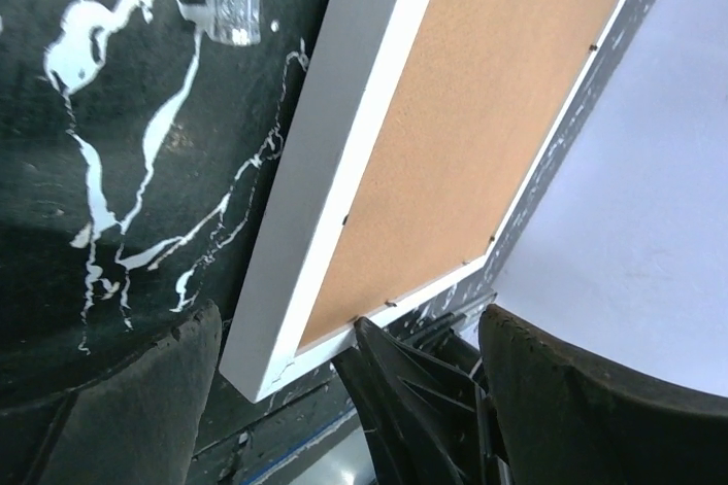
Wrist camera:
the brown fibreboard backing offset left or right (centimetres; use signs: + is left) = -8.0
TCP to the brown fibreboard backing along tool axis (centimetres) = 15.1
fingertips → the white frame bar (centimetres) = 8.5
